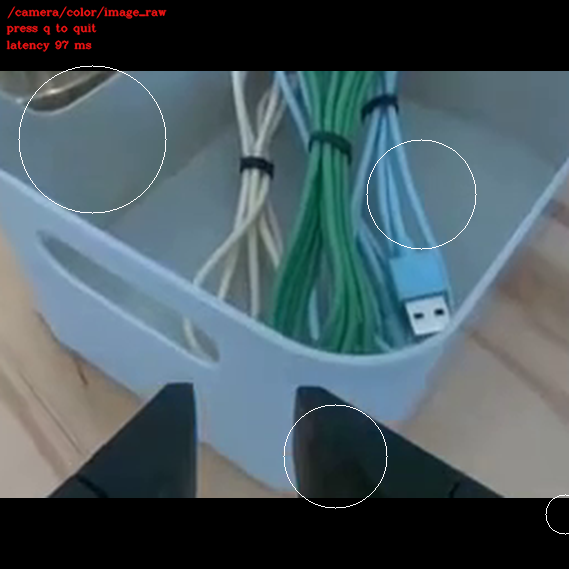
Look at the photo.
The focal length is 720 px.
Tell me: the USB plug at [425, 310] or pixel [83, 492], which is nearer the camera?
Pixel [83, 492].
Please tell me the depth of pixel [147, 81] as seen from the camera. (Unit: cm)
25 centimeters.
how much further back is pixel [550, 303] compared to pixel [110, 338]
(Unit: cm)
6 centimeters.
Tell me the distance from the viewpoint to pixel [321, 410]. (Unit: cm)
10 centimeters.
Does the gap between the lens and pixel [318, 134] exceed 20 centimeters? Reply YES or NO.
YES.
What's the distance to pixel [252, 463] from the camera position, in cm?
20 centimeters.
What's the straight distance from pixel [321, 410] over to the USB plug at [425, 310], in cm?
13 centimeters.
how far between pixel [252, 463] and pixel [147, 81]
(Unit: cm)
13 centimeters.
